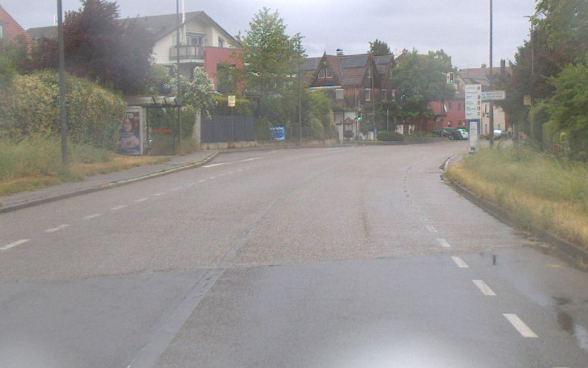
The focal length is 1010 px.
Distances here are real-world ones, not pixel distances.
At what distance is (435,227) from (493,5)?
86.1ft

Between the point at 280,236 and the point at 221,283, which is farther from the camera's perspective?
the point at 280,236

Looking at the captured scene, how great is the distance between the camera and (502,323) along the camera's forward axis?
8269 mm

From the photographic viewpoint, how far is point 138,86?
4699 cm

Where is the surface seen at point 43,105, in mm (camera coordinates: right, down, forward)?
(-8204, -2479, 33581)

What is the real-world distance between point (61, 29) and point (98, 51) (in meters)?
3.27

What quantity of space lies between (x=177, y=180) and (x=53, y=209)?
9.95m

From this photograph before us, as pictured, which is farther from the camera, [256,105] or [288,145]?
[288,145]

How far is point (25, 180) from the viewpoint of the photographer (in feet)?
81.3

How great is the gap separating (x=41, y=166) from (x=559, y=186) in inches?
546

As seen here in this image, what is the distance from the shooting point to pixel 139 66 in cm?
4723

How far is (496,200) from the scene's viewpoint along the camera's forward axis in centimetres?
2022

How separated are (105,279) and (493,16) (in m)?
32.8

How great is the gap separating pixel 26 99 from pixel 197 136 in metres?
25.9

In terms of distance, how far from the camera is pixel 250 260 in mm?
12075

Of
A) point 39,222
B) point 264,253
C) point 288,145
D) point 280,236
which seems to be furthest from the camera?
point 288,145

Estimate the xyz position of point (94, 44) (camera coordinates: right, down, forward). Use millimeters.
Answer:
(-8576, -5735, 43829)

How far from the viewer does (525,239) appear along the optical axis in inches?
569

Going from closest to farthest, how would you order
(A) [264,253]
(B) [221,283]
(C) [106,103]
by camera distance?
(B) [221,283]
(A) [264,253]
(C) [106,103]

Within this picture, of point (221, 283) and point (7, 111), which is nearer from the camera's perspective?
point (221, 283)

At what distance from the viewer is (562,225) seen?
13.9m

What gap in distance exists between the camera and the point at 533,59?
208ft

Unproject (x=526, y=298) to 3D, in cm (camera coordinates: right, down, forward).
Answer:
(218, 102, 945)
